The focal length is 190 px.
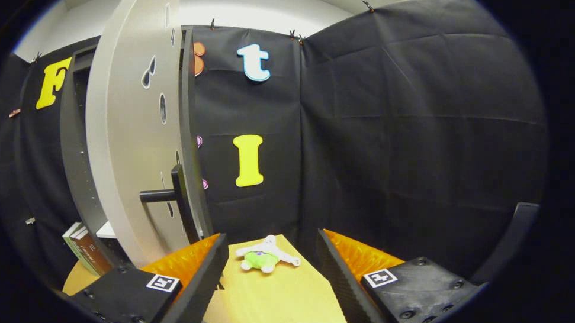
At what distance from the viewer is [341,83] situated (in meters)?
0.942

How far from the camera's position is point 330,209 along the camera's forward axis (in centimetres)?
114.8

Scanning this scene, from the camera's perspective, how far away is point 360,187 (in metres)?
0.941

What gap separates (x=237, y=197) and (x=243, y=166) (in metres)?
0.214

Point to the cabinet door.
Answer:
[132,129]

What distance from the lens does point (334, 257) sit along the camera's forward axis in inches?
4.17

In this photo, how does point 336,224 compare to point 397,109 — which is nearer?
point 397,109

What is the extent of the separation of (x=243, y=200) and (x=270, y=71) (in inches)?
36.68

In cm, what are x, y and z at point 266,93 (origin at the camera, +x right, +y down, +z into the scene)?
(-12.0, -47.4, 110.3)

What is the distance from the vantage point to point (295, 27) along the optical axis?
3.770 feet

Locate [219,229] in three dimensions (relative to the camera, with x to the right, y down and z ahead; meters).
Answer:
(-0.404, 0.486, 1.072)

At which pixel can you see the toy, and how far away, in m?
(264,256), 0.712 m

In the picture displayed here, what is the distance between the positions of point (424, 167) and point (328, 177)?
589 mm

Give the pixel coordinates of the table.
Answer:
[266,300]

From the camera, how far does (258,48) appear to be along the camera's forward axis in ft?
3.335

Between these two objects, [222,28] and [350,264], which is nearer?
[350,264]

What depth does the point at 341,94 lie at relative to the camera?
0.955m

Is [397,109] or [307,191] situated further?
[307,191]

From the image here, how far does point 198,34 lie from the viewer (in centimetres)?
81.1

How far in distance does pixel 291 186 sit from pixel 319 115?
0.549 metres
